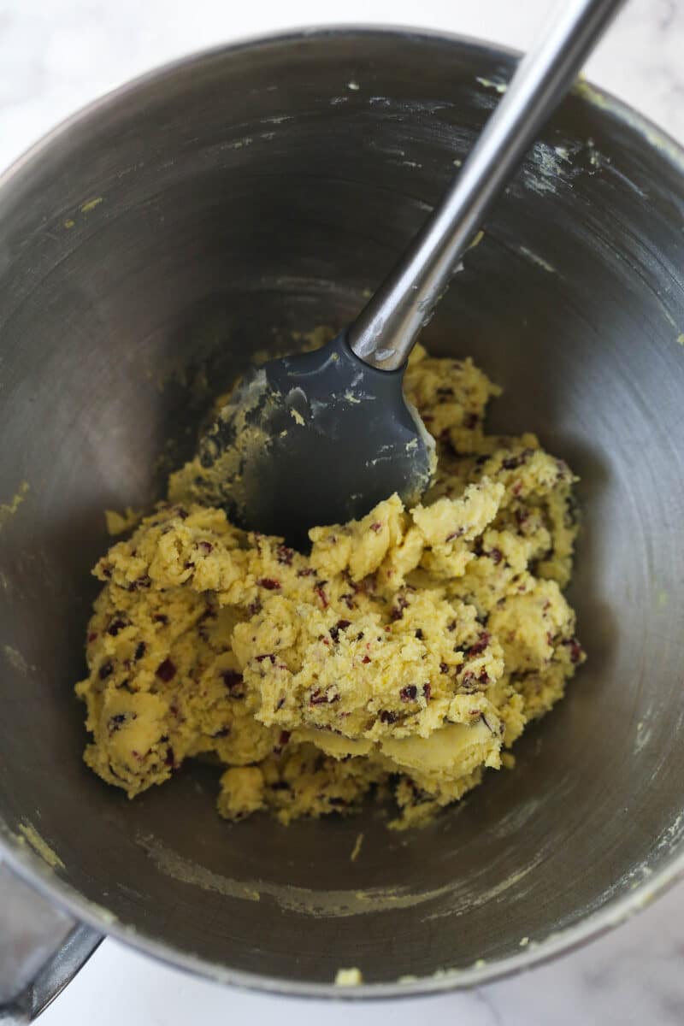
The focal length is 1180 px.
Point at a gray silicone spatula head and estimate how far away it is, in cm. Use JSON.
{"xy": [314, 445], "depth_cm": 33.2}
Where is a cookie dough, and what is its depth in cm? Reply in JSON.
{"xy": [343, 634], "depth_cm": 31.5}
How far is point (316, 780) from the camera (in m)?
0.341
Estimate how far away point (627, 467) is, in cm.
34.5
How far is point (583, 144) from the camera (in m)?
0.305
